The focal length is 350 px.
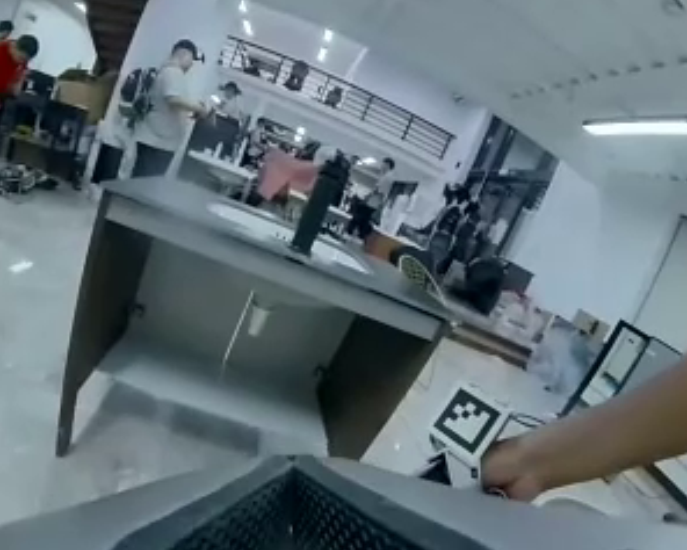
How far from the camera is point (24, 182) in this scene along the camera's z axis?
2.19 meters

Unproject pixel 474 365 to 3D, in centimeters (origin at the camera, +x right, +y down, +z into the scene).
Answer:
(133.2, 90.0, 341.3)

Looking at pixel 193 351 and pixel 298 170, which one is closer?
pixel 193 351

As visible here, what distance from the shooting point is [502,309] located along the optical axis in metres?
4.76

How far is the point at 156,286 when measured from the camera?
1.04m

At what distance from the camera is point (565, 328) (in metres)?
3.84

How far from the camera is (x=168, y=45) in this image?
128.38 inches

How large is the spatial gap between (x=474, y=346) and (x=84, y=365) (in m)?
4.13

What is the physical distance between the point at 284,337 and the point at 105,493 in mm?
744

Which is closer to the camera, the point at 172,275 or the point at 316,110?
the point at 172,275

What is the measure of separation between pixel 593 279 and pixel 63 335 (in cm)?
541.2

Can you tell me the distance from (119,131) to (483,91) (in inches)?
155.38

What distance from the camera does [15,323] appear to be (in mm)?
994

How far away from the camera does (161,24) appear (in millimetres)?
3154

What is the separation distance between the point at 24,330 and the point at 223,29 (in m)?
3.53

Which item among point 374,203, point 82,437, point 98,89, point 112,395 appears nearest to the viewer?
point 82,437

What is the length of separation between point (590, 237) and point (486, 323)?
191.7cm

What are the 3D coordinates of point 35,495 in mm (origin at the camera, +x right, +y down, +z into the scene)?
(-719, 545, 550)

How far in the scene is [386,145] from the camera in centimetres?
700.7

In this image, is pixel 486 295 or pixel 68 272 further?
pixel 486 295

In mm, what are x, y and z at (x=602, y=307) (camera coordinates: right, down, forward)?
(3270, 392, 3984)

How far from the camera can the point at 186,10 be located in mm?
3185

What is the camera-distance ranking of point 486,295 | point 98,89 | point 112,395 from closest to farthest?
1. point 112,395
2. point 98,89
3. point 486,295
